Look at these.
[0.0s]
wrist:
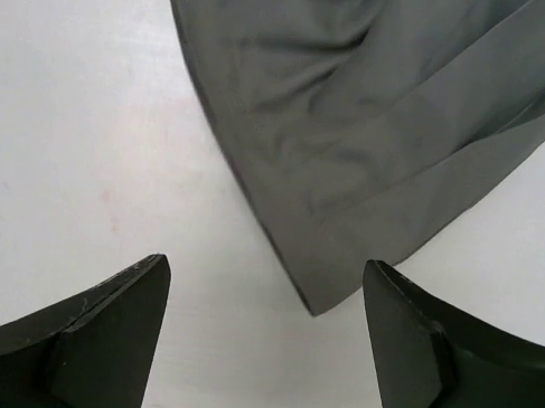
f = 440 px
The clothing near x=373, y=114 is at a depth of 0.296 metres.
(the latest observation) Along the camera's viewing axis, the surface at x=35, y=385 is 0.073 metres out.
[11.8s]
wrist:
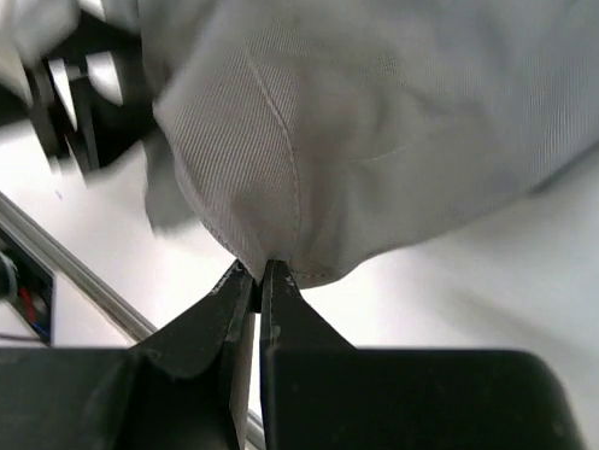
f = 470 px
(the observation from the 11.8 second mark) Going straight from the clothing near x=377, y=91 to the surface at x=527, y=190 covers 0.085 metres.
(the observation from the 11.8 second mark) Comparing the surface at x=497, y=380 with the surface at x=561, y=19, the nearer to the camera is the surface at x=497, y=380.
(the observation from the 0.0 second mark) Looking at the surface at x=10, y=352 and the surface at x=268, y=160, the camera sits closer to the surface at x=10, y=352.
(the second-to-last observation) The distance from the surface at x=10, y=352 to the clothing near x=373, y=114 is 0.265 metres.
